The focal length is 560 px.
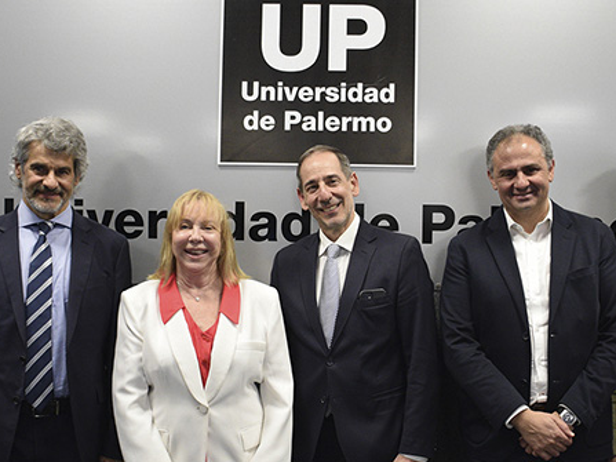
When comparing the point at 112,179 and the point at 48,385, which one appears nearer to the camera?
the point at 48,385

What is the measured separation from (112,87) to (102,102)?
0.25 feet

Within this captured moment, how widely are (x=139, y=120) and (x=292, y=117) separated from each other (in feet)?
2.10

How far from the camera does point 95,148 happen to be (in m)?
2.41

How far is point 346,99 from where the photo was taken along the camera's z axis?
2.31 metres

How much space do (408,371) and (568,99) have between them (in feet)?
4.29

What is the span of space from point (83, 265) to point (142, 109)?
2.62 ft

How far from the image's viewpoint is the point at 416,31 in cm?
230

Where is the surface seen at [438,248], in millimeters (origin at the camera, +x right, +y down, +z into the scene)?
(534, 73, 2278)

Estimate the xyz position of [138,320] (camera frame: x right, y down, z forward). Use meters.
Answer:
(-0.51, 0.27, 1.73)

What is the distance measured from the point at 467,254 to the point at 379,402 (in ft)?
1.85

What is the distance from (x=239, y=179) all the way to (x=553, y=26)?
1436 millimetres

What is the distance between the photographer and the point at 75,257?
1.89m

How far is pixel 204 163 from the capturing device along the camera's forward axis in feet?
7.74

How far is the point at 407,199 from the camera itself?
2.29 meters

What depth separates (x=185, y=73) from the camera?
2.38 meters

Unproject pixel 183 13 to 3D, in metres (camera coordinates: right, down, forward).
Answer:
(-0.52, -0.91, 2.39)

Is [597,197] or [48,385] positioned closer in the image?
[48,385]

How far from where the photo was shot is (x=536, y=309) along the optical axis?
1.78m

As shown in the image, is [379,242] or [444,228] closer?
[379,242]

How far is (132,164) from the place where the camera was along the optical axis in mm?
2389
